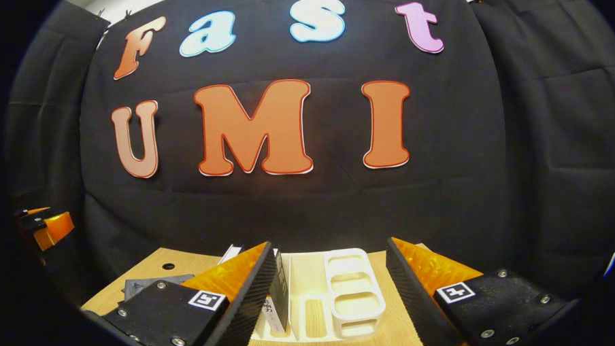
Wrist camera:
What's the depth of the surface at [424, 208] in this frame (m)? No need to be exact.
approx. 0.70m
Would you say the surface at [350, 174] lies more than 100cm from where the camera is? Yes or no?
no
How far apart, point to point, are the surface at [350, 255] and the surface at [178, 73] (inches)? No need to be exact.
approx. 34in
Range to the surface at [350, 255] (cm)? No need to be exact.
approx. 48cm
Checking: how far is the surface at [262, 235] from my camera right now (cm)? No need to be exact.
approx. 74cm
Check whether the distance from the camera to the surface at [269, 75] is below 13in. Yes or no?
no
